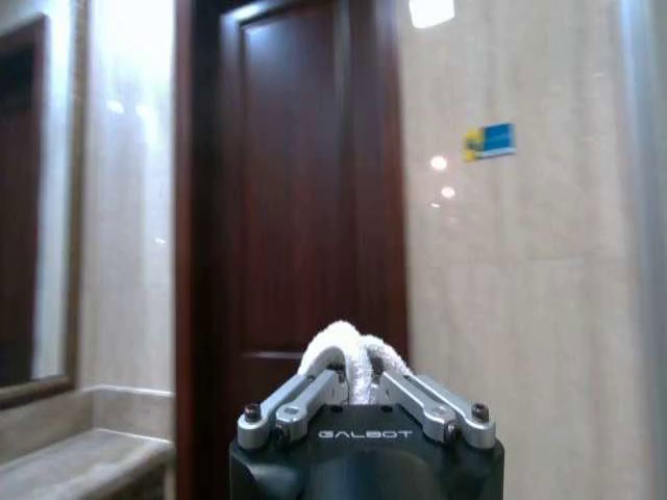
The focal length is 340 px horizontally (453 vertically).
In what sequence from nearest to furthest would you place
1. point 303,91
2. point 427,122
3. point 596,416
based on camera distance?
point 596,416
point 427,122
point 303,91

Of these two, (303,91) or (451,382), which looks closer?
(451,382)

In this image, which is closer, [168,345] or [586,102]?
[586,102]

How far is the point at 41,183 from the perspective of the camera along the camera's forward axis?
148.9 centimetres

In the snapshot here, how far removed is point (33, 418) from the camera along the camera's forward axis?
43.54 inches

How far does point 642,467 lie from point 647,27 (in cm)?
71.1

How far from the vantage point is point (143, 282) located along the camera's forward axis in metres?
1.269

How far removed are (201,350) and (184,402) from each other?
140 mm

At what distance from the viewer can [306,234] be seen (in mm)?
1134

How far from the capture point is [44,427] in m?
1.129

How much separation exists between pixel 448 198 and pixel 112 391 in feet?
4.208

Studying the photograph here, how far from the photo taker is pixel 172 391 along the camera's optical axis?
1.170 m

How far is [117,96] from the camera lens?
138.6cm

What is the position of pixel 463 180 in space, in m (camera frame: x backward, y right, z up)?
(-0.903, 0.343, 0.149)

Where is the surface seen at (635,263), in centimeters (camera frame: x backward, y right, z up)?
(-73.0, 65.4, -1.3)

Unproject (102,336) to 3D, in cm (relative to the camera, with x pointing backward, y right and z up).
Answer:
(-131.3, -90.3, -23.9)

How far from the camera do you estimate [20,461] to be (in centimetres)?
105.4

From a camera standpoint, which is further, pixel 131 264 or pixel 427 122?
pixel 131 264

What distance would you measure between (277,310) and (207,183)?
0.456 meters

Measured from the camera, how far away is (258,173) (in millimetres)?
1207

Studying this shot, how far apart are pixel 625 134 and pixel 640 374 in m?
0.396

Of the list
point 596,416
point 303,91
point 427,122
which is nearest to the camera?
point 596,416

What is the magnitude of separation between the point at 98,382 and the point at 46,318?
358mm
